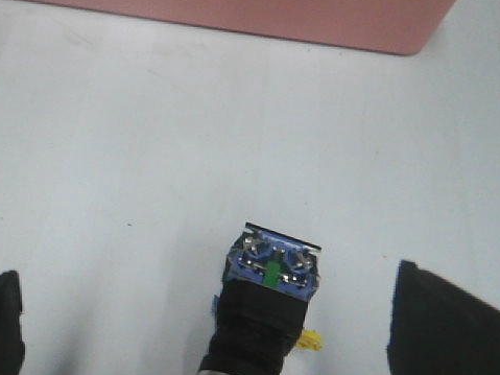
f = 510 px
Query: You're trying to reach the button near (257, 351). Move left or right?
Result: right
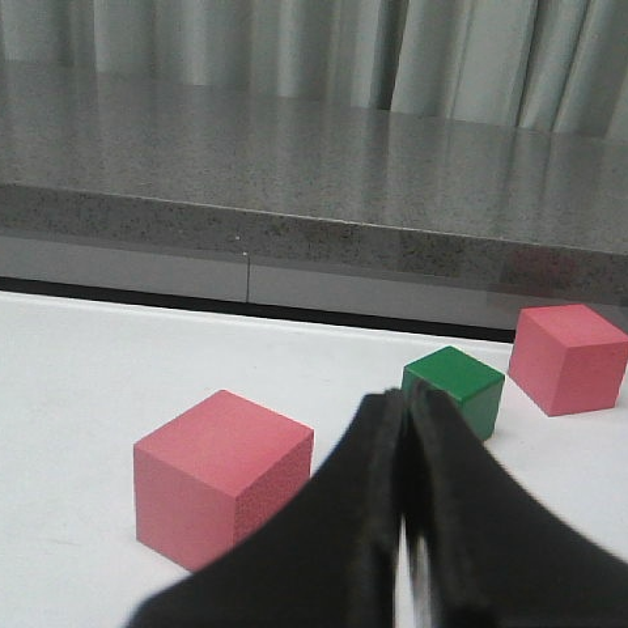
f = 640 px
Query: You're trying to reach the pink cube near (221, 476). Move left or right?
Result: left
